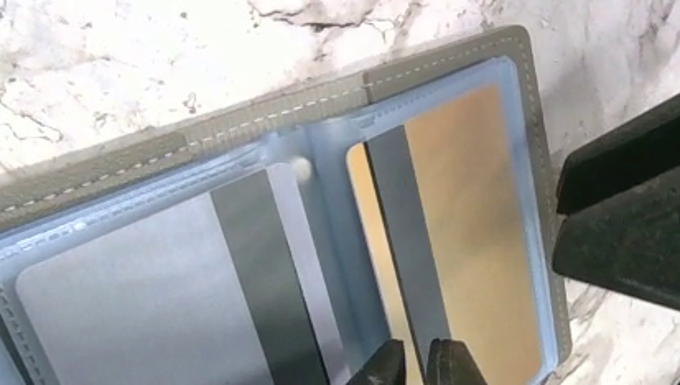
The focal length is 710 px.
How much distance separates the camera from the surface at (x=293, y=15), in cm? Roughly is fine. 16 cm.
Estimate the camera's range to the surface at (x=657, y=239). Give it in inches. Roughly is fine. 5 in.
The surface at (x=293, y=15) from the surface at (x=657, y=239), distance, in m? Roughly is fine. 0.09 m.
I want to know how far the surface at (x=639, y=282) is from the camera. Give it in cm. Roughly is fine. 13 cm.
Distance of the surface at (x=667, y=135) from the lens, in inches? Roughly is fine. 6 in.
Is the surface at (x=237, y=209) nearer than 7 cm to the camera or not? No.
